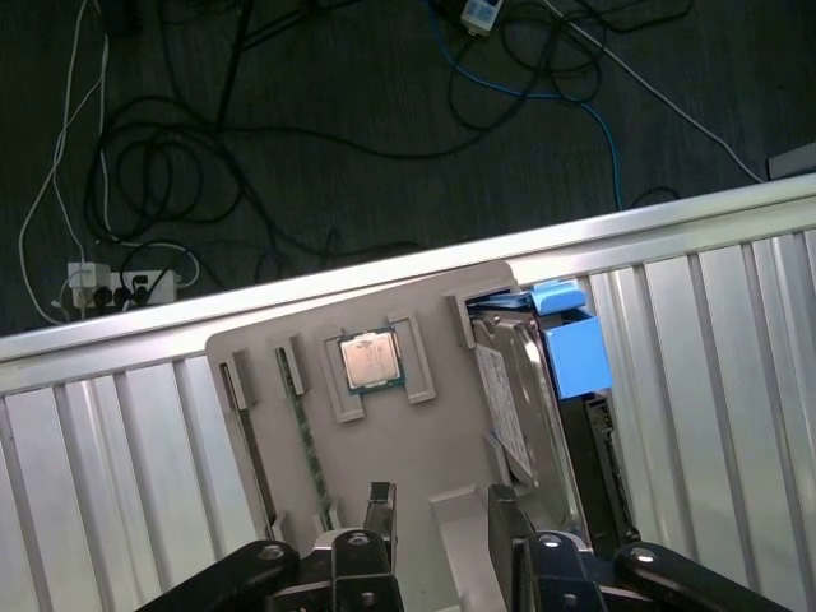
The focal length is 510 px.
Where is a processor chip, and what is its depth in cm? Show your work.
Location: (370, 353)
Opposite edges: (365, 333), (378, 388)
Span in the image = sqrt((378 - 365)^2 + (388 - 333)^2) = 57 px
True span ≈ 3.6 cm
Distance from the camera = focal length * true span / span in the image = 510 * 3.6 / 57 = 32.2 cm
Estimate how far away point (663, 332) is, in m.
0.347
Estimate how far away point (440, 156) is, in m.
1.166
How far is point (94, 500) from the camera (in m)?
0.332
